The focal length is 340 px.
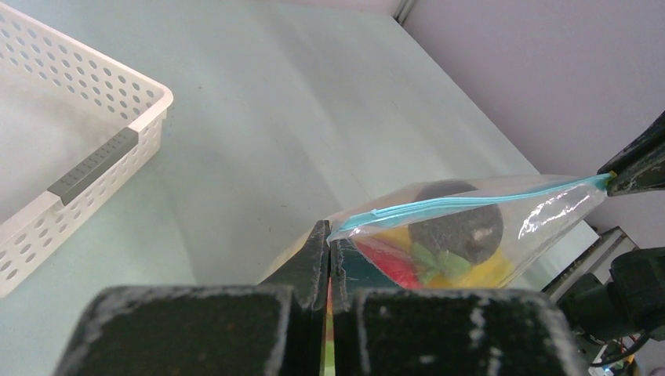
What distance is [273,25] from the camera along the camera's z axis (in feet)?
2.055

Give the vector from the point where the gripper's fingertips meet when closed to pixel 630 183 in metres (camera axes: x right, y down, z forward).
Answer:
(0.208, -0.022, 0.083)

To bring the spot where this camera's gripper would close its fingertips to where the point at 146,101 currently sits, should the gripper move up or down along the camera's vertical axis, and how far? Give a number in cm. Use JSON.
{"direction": "up", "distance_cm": 10.6}

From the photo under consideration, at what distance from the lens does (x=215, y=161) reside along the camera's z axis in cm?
39.6

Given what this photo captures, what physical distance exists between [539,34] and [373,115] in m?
0.422

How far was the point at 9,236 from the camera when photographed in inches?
8.07

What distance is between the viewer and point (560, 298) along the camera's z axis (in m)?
0.472

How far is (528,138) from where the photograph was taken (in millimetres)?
750

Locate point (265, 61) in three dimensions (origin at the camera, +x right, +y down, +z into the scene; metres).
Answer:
(-0.114, -0.207, 0.549)

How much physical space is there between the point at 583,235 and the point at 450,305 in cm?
72.7

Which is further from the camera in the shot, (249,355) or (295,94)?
(295,94)

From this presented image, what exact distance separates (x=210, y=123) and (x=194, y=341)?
0.434 meters

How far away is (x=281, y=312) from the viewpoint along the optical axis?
0.033 meters

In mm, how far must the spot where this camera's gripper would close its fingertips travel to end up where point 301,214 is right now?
252

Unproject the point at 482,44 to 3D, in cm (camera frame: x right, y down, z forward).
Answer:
(34.6, -33.8, 78.4)

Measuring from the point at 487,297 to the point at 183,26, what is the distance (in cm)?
61.1

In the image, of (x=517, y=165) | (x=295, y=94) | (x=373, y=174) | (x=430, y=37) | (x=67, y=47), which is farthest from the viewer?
(x=430, y=37)

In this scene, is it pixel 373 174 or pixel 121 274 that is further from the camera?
pixel 373 174

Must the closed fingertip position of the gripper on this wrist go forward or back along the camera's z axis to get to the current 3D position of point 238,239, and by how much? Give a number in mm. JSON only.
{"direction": "forward", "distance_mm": 200}

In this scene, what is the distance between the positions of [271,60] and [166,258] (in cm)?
37.4

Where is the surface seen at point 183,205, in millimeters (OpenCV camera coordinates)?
(-157, 18, 347)

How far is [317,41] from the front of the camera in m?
0.652

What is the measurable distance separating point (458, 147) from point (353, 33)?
0.344 m

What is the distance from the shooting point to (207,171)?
0.383 m

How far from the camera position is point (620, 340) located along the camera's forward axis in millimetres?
449

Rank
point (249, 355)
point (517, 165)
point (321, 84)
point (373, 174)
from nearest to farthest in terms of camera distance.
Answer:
point (249, 355)
point (373, 174)
point (321, 84)
point (517, 165)

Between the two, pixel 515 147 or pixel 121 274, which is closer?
pixel 121 274
